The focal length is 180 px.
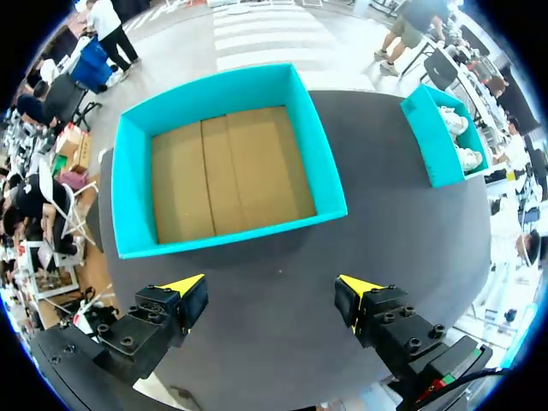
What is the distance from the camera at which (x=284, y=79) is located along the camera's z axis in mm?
299

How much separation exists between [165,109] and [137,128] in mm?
87

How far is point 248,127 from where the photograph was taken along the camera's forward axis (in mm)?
384

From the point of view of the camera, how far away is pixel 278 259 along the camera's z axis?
0.36 metres

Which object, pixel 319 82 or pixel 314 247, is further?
pixel 319 82

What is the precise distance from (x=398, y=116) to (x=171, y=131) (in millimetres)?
665

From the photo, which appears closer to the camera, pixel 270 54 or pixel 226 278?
pixel 226 278

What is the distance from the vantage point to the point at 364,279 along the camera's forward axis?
367mm

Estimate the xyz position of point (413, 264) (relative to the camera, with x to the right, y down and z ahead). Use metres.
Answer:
(0.395, 0.151, 0.374)

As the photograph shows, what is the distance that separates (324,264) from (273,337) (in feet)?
0.70

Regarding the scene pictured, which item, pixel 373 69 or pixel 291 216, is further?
pixel 373 69

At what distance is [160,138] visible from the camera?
37.3 centimetres

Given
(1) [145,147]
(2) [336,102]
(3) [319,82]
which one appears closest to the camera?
(1) [145,147]

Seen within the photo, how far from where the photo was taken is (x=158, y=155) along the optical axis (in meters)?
0.37

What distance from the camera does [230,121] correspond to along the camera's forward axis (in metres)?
0.38

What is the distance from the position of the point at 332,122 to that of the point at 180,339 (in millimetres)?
483

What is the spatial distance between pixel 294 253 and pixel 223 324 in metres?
0.23

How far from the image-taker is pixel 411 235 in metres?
0.38

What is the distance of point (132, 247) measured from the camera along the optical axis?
0.25 metres

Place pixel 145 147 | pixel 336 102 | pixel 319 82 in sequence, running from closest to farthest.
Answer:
pixel 145 147 < pixel 336 102 < pixel 319 82

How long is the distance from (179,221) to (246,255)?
165 millimetres

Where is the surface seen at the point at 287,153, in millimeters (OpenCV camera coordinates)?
(33, -122, 381)

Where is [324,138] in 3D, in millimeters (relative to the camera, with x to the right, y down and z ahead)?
(77, -106, 247)
